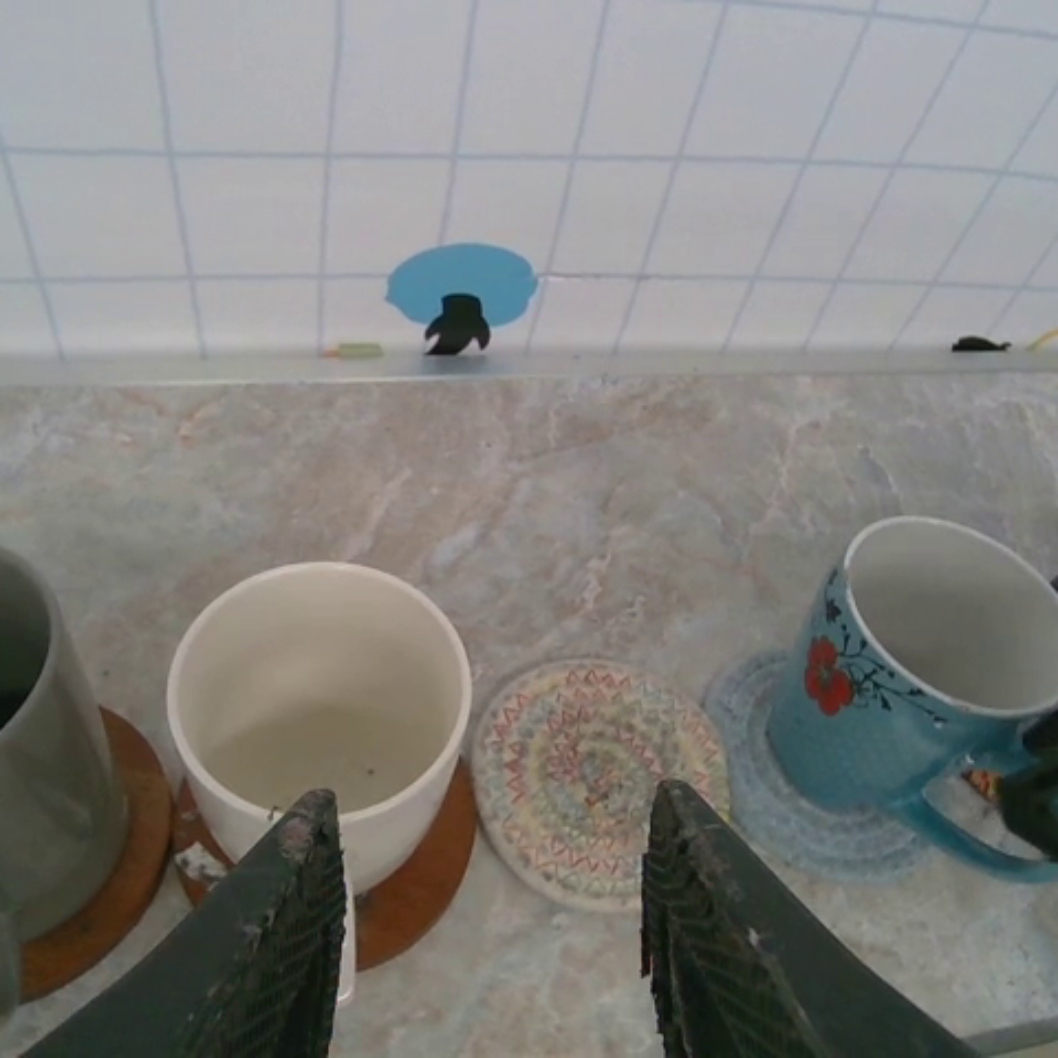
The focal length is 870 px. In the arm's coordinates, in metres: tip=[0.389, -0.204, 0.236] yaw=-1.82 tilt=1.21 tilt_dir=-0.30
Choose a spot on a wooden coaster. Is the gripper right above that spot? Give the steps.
Wooden coaster: pixel (71, 948)
Going straight down, the gripper lands: below the picture
Gap right in the picture ≈ -0.104 m
Gap up in the picture ≈ 0.046 m
Picture right, in the arm's axes = (cos(yaw), sin(yaw)) = (cos(-1.82), sin(-1.82)) = (-0.247, -0.969)
Picture up, in the arm's axes = (-sin(yaw), cos(yaw)) = (0.969, -0.247)
Move = gap right * picture right + gap up * picture up = -0.104 * (-0.247, -0.969) + 0.046 * (0.969, -0.247) = (0.070, 0.089) m
New position = tip + move = (0.389, -0.204) + (0.070, 0.089) = (0.459, -0.115) m
Distance to move = sqrt(0.070^2 + 0.089^2) = 0.113 m
Lined up (within 0.02 m)? 0.113 >= 0.02, so no
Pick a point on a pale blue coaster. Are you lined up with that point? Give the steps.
Pale blue coaster: pixel (845, 847)
Going straight down, the gripper lands: below the picture
Gap right in the picture ≈ 0.175 m
Gap up in the picture ≈ 0.096 m
Picture right, in the arm's axes = (cos(yaw), sin(yaw)) = (cos(-1.82), sin(-1.82)) = (-0.247, -0.969)
Picture up, in the arm's axes = (-sin(yaw), cos(yaw)) = (0.969, -0.247)
Move = gap right * picture right + gap up * picture up = 0.175 * (-0.247, -0.969) + 0.096 * (0.969, -0.247) = (0.050, -0.193) m
New position = tip + move = (0.389, -0.204) + (0.050, -0.193) = (0.439, -0.397) m
Distance to move = sqrt(0.050^2 + (-0.193)^2) = 0.199 m
Lined up (within 0.02 m)? 0.199 >= 0.02, so no
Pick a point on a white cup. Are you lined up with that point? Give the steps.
White cup: pixel (320, 677)
Going straight down, the gripper lands: below the picture
Gap right in the picture ≈ -0.033 m
Gap up in the picture ≈ 0.118 m
Picture right, in the arm's axes = (cos(yaw), sin(yaw)) = (cos(-1.82), sin(-1.82)) = (-0.247, -0.969)
Picture up, in the arm's axes = (-sin(yaw), cos(yaw)) = (0.969, -0.247)
Move = gap right * picture right + gap up * picture up = -0.033 * (-0.247, -0.969) + 0.118 * (0.969, -0.247) = (0.122, 0.003) m
New position = tip + move = (0.389, -0.204) + (0.122, 0.003) = (0.511, -0.201) m
Distance to move = sqrt(0.122^2 + 0.003^2) = 0.122 m
Lined up (within 0.02 m)? 0.122 >= 0.02, so no
